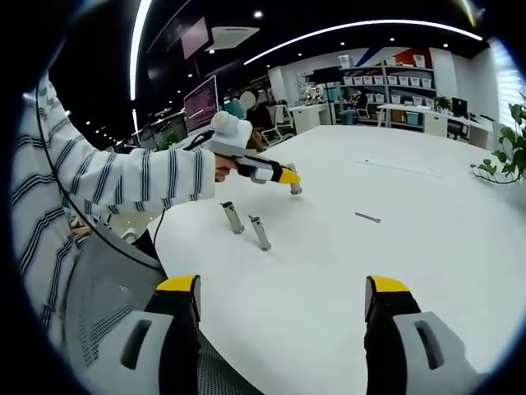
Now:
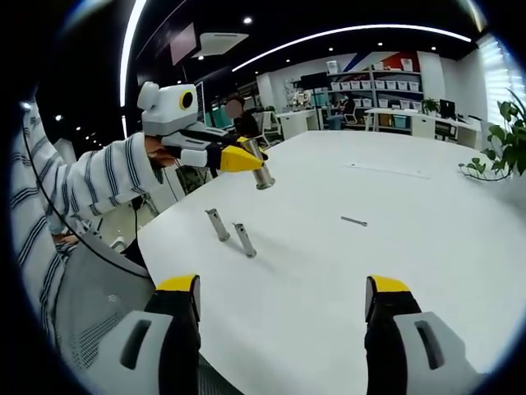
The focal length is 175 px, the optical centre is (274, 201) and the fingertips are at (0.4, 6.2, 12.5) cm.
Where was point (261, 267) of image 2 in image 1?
[274, 260]
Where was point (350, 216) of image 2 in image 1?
[364, 212]
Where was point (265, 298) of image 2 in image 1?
[278, 291]
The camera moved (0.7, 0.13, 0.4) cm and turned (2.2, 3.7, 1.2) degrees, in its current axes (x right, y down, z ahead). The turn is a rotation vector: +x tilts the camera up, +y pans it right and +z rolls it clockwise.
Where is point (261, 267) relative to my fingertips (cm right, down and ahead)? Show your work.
In image 1: (274, 260)
Lens distortion: small
Corrected for the turn = (274, 260) rotated by (-2.2, -3.7, -1.2) degrees = (264, 268)
Shift in x = 264 - 261 = 3 px, too small to triangulate
Depth by eye ≈ 25.6 cm
Right of the camera ≈ -2.0 cm
Down from the camera ≈ 10.1 cm
Offset = (right, down, depth) - fingertips = (-2.0, 10.1, 25.6) - (0.4, 6.2, 12.5) = (-2.4, 3.9, 13.1) cm
Would the fingertips close on that exact spot? no
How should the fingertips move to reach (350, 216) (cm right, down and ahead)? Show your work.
In image 1: (364, 212)
Lens distortion: small
Corrected for the turn = (364, 212) rotated by (-2.2, -3.7, -1.2) degrees = (351, 217)
Shift in x = 351 - 350 = 1 px, too small to triangulate
Depth by eye ≈ 30.9 cm
Right of the camera ≈ 14.5 cm
Down from the camera ≈ 2.9 cm
Offset = (right, down, depth) - fingertips = (14.5, 2.9, 30.9) - (0.4, 6.2, 12.5) = (14.1, -3.3, 18.4) cm
Would the fingertips close on that exact spot? no
